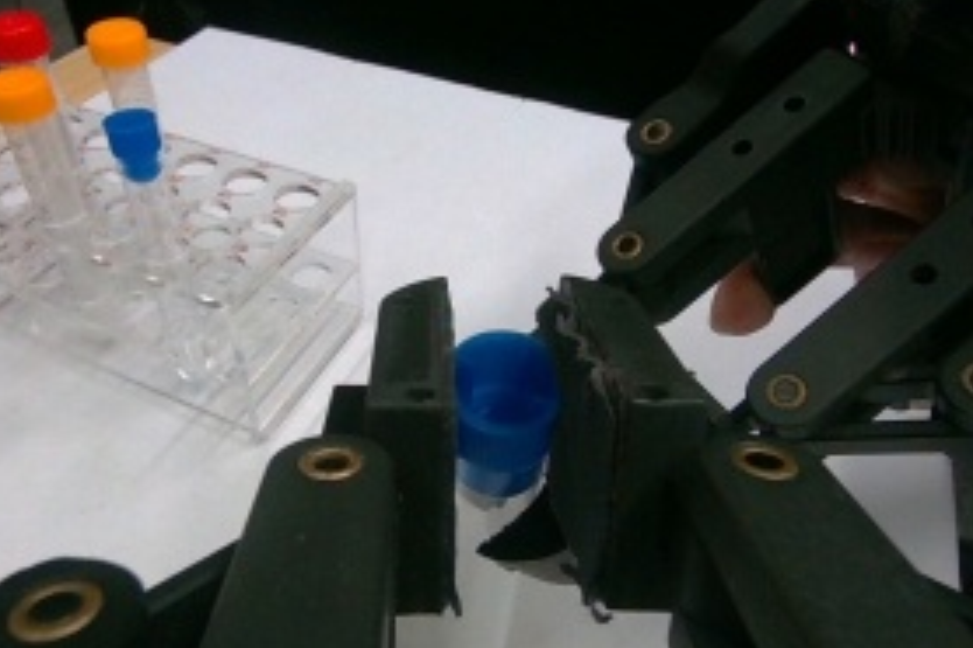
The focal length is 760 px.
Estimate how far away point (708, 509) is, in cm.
6.7
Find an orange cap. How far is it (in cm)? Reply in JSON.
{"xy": [15, 89], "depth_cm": 24.4}
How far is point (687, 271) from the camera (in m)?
0.134
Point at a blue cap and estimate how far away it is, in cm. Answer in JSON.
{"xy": [505, 362], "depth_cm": 9.6}
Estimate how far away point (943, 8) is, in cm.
11.2
